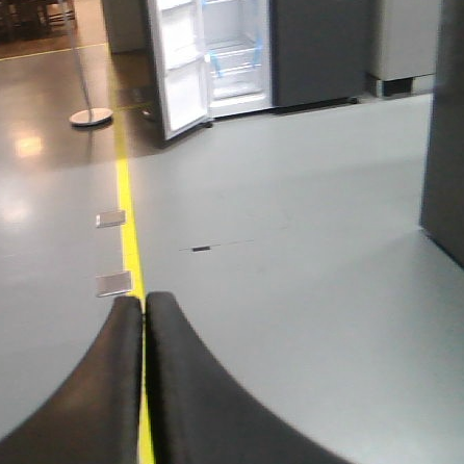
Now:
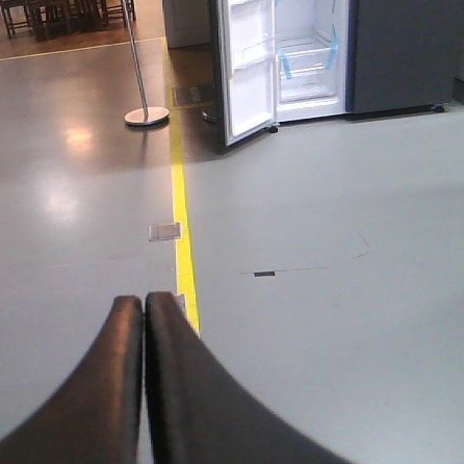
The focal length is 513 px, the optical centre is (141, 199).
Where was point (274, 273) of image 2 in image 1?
[209, 247]
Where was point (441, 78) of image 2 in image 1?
[353, 73]
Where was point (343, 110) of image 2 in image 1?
[270, 105]
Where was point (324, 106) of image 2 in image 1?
[253, 102]
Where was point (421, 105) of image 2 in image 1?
[337, 98]
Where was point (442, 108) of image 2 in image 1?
[356, 100]
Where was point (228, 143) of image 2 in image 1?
[167, 137]
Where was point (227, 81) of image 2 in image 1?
[162, 80]
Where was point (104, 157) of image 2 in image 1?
[52, 156]
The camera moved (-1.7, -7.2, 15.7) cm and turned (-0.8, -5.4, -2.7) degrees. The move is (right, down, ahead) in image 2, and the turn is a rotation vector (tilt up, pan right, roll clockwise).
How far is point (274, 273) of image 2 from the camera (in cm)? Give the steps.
In image 1: (209, 247)
Lens distortion: small
Without the rotation = (209, 247) rotated by (0.8, 5.4, 2.7) degrees = (257, 245)
Disparity in y = 245 − 273 = -28 px
Pixels from centre = 245 − 199 = 46 px
Depth = (focal length × move down − pixels from centre × move ahead) ÷ disparity = (513 × (-7.2) − 46 × 15.7) ÷ (-28) = (-3693.6 − 722.2) ÷ (-28) = -4415.8 ÷ (-28) = 157.7 cm
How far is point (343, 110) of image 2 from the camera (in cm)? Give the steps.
In image 1: (270, 105)
Lens distortion: small
Without the rotation = (270, 105) rotated by (0.8, 5.4, 2.7) degrees = (328, 102)
Disparity in x = 328 − 343 = -15 px
Pixels from centre = 328 − 141 = 187 px
Depth = (focal length × move right − pixels from centre × move ahead) ÷ disparity = (513 × (-1.7) − 187 × 15.7) ÷ (-15) = (-872.1 − 2935.9) ÷ (-15) = -3808 ÷ (-15) = 253.9 cm
